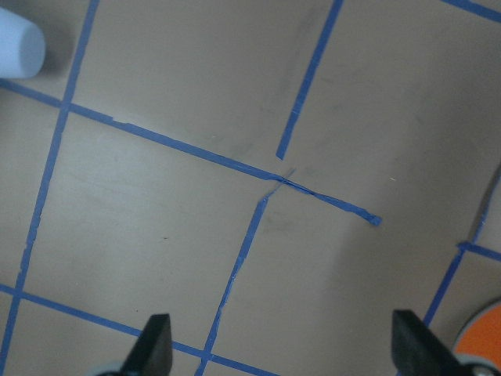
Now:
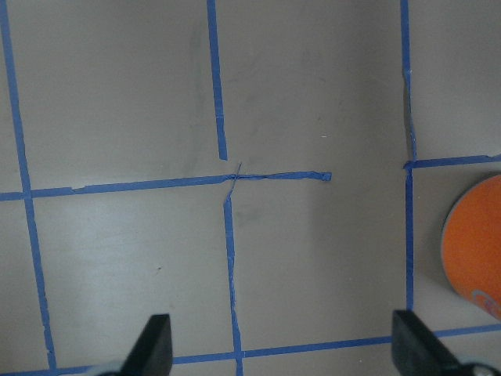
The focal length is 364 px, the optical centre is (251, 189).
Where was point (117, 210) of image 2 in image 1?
[148, 161]
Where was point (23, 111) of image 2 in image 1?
[97, 18]
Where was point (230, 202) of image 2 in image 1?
[266, 203]
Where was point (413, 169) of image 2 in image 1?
[467, 252]
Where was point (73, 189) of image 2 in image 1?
[114, 120]
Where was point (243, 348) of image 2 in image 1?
[212, 351]
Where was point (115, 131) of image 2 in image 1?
[182, 80]
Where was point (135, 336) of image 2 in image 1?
[112, 293]
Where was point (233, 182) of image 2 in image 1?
[278, 184]
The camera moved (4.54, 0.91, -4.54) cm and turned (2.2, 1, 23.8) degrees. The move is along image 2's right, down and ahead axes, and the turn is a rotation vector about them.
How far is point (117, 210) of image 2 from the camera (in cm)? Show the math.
Match in image 1: (148, 161)
Lens distortion: small
With the camera's turn undone = (148, 161) rotated by (-2.2, -1, -23.8) degrees = (142, 220)
Parallax in x = 142 - 117 = 25 px
Pixels from centre = 142 - 251 = -109 px
Depth = (focal length · move right - pixels from centre · move ahead) / parallax = (364 · 4.54 - (-109) · (-4.54)) / 25 = (1652.56 - 494.86) / 25 = 1157.7 / 25 = 46.3 cm
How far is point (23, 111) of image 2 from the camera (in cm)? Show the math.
Match in image 1: (97, 18)
Lens distortion: small
With the camera's turn undone = (97, 18) rotated by (-2.2, -1, -23.8) degrees = (39, 110)
Parallax in x = 39 - 23 = 16 px
Pixels from centre = 39 - 251 = -212 px
Depth = (focal length · move right - pixels from centre · move ahead) / parallax = (364 · 4.54 - (-212) · (-4.54)) / 16 = (1652.56 - 962.48) / 16 = 690.08 / 16 = 43.1 cm
